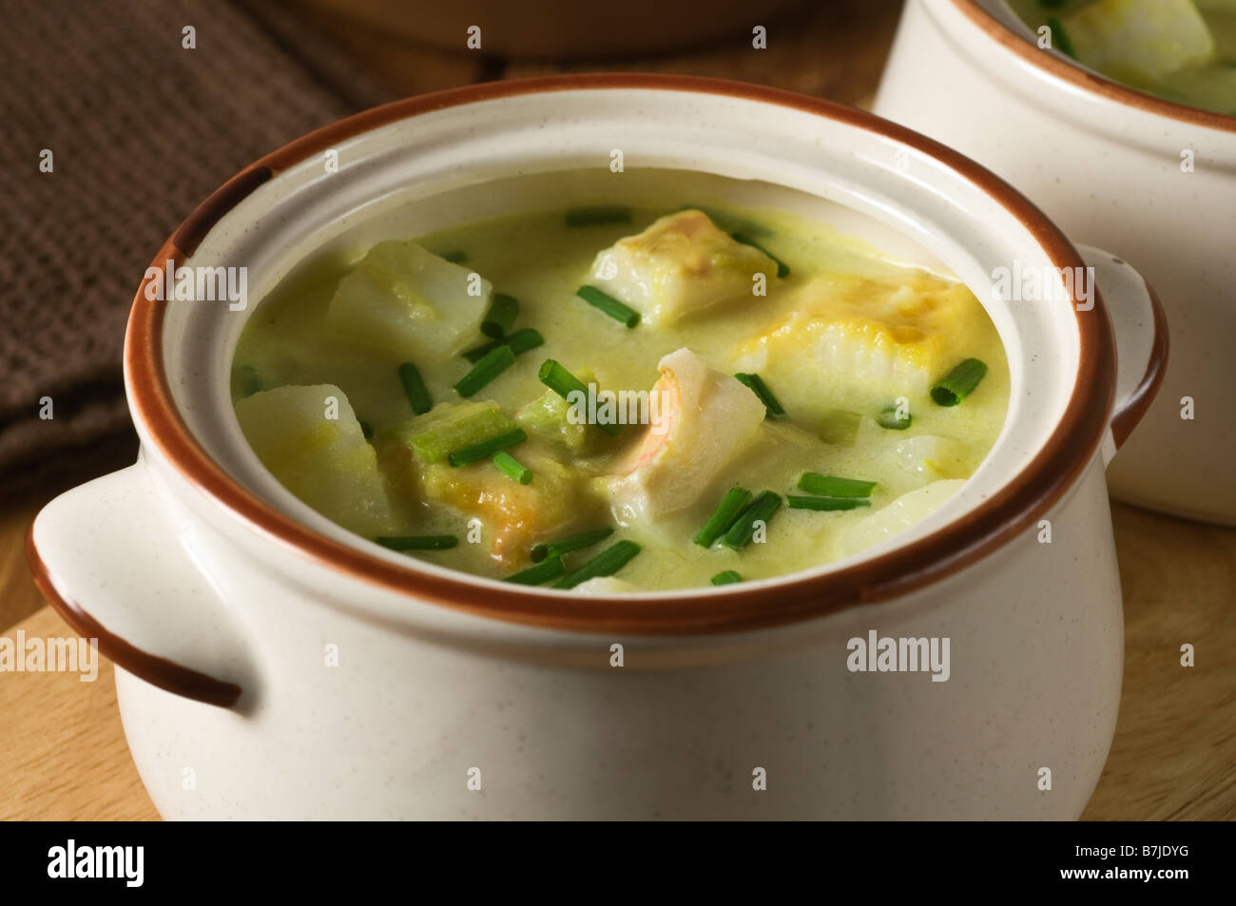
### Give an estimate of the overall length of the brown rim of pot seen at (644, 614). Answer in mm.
~123 millimeters.

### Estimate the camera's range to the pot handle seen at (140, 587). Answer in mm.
~319 millimeters.

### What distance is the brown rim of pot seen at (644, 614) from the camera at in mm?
~291 millimeters.

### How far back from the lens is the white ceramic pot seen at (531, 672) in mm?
~299 millimeters.

